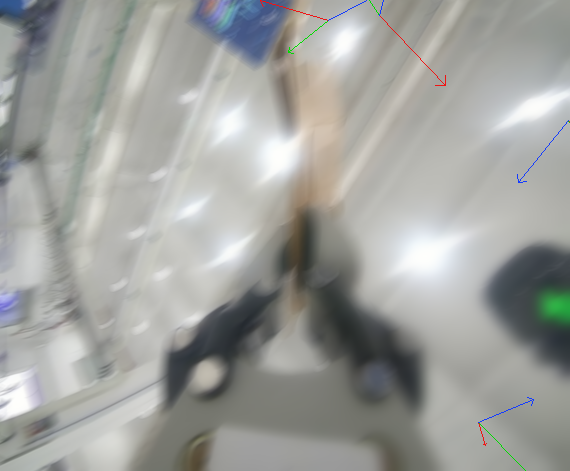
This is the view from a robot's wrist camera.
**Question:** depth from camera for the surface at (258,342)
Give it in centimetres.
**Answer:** Around 9 centimeters.

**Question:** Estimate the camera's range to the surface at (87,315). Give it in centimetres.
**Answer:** Around 520 centimeters.

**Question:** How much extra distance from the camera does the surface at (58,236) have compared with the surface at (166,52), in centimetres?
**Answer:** Around 93 centimeters.

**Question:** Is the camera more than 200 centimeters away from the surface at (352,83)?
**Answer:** Yep.

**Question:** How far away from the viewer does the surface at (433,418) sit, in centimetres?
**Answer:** Around 404 centimeters.

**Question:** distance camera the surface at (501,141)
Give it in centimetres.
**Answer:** Around 301 centimeters.

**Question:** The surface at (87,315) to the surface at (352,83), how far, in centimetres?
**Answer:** Around 756 centimeters.

